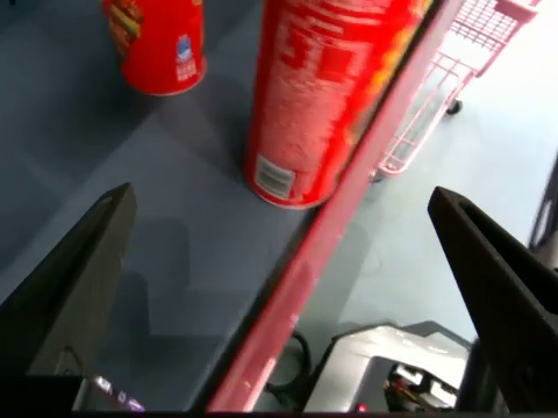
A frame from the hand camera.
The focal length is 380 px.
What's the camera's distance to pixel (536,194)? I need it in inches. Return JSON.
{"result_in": 58.9}

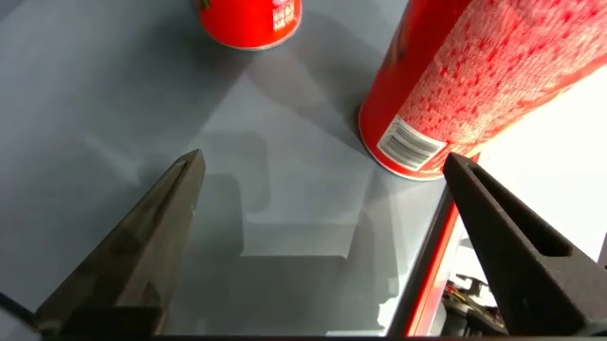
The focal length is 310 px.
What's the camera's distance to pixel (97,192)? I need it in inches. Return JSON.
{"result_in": 6.5}

